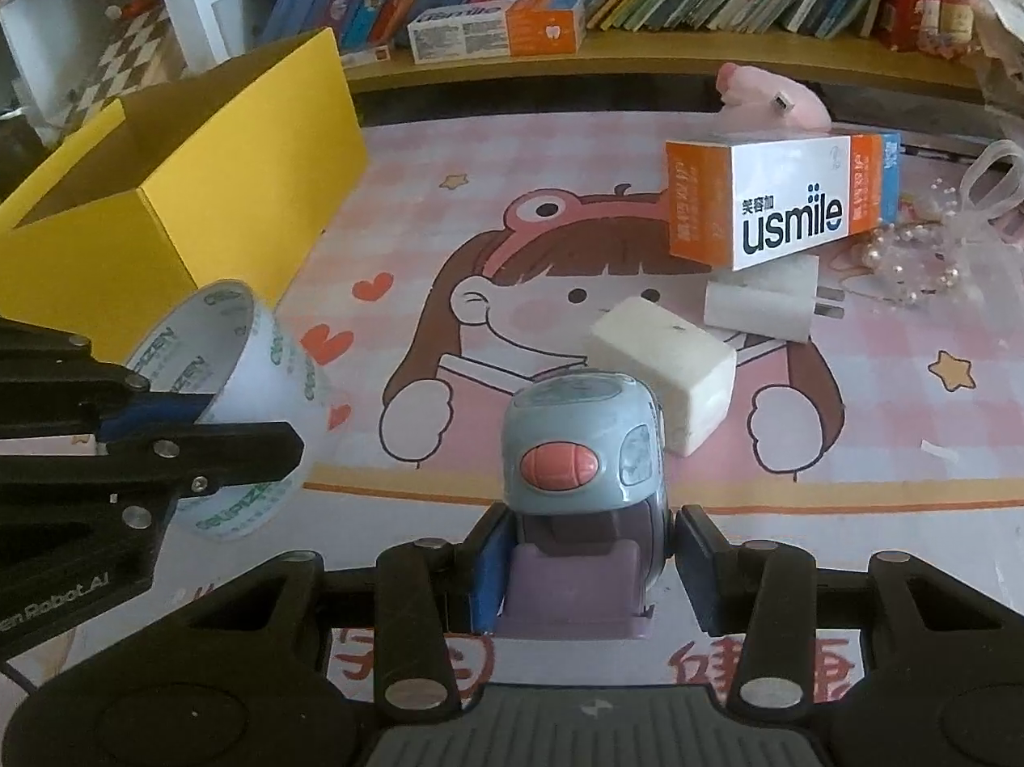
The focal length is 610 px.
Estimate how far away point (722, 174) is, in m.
0.229
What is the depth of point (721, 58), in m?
0.433
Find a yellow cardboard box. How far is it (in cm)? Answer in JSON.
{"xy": [218, 174], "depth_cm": 26.0}
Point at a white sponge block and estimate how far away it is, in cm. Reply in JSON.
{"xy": [641, 342], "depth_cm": 22.9}
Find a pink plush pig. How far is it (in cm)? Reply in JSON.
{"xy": [758, 97], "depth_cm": 30.2}
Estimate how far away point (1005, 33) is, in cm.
28.9
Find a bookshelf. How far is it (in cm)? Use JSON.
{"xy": [848, 61], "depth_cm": 43.0}
